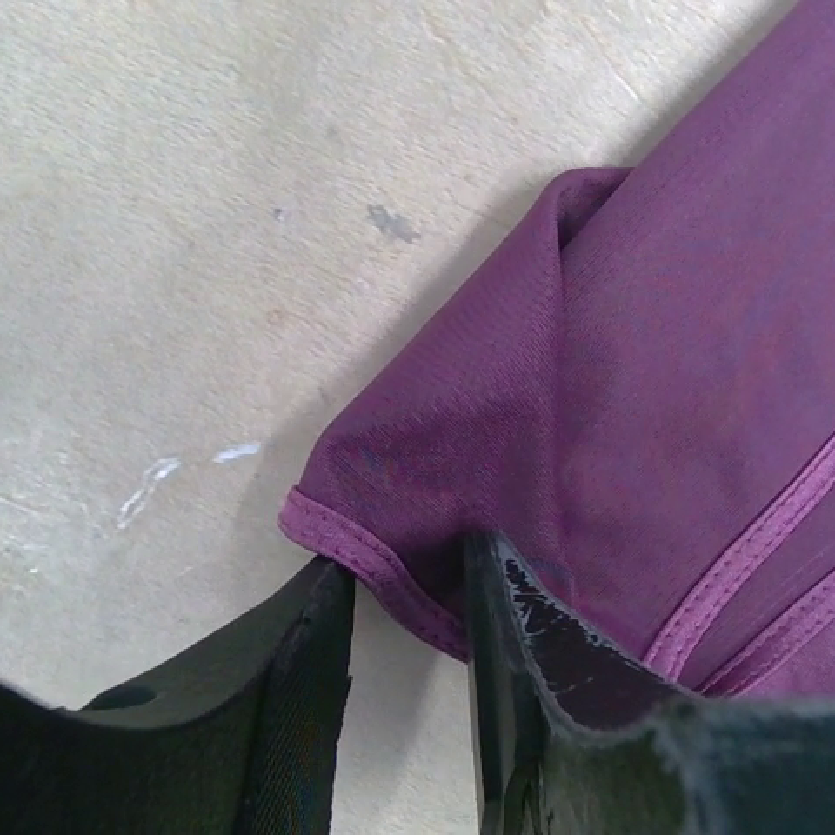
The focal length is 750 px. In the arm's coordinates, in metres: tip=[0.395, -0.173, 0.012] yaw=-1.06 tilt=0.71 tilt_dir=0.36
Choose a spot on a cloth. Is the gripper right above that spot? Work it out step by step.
Cloth: pixel (788, 387)
Going straight down, the gripper lands at: (420, 550)
Gap right in the image ≈ 0.077 m
Gap up in the image ≈ 0.031 m
Image right, in the arm's axes = (cos(yaw), sin(yaw)) = (cos(-1.06), sin(-1.06)) = (0.489, -0.872)
Image up, in the arm's axes = (-sin(yaw), cos(yaw)) = (0.872, 0.489)
Move = gap right × image right + gap up × image up = 0.077 × (0.489, -0.872) + 0.031 × (0.872, 0.489) = (0.065, -0.052) m
New position = tip + move = (0.395, -0.173) + (0.065, -0.052) = (0.460, -0.225) m
Length of the move = √(0.065² + (-0.052)²) = 0.083 m
Lined up (within 0.02 m)? 0.083 ≥ 0.02, so no
